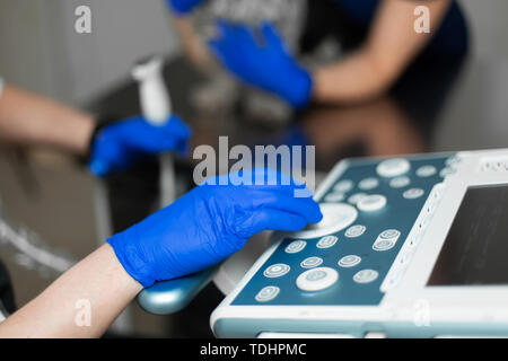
How much distance separates the camera from the blue nitrile glove seen at (209, 227)?
Answer: 30.4 inches.
If I'm looking through this camera, how far away is the ultrasound control panel?
Answer: 30.3 inches.
